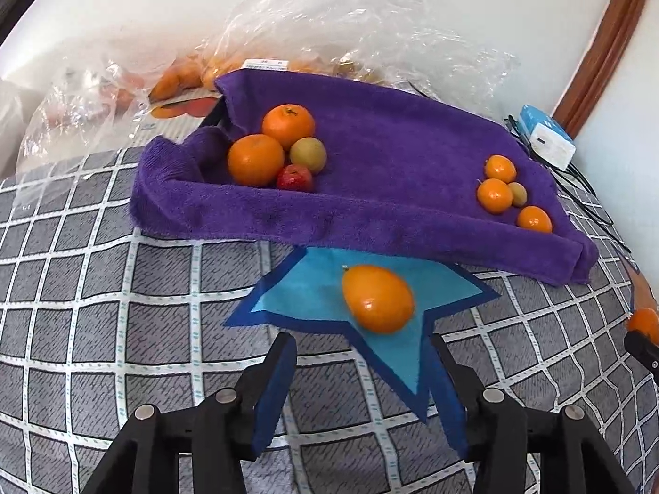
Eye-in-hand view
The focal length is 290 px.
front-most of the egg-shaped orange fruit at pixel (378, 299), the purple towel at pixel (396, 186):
the egg-shaped orange fruit
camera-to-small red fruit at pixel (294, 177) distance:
175mm
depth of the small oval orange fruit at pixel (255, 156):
168mm
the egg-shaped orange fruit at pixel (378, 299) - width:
32mm
